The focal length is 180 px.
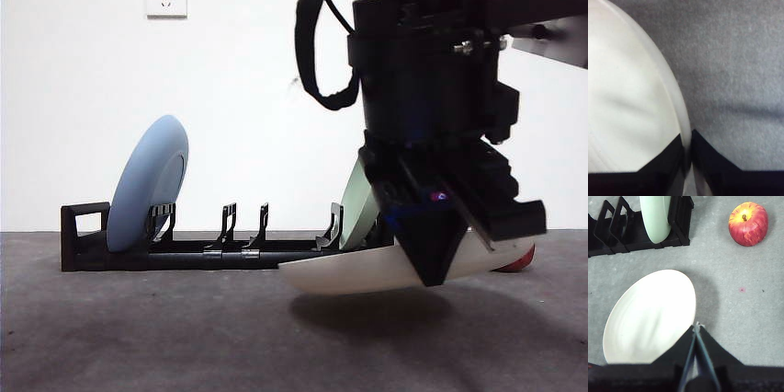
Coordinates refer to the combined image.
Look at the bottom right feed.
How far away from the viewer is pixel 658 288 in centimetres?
39.5

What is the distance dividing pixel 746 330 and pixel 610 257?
399 millimetres

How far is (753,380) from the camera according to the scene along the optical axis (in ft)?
0.17

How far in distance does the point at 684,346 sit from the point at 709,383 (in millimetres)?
36

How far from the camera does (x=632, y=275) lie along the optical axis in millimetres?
459

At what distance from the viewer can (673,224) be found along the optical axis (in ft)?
1.20

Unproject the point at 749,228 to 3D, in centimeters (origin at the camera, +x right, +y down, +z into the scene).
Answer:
(10.9, -11.4, 31.1)

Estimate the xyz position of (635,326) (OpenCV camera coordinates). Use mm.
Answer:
(-103, 66, 383)

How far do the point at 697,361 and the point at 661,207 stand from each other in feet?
0.94

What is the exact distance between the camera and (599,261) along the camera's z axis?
1.714 feet

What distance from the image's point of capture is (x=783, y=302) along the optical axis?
0.30 m

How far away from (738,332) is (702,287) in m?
0.11

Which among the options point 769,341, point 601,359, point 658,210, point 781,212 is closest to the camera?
point 769,341

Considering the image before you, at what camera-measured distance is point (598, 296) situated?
1.562 feet

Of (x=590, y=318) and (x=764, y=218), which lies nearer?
(x=764, y=218)

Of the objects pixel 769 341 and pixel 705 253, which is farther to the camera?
pixel 705 253

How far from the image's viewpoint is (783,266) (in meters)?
0.33
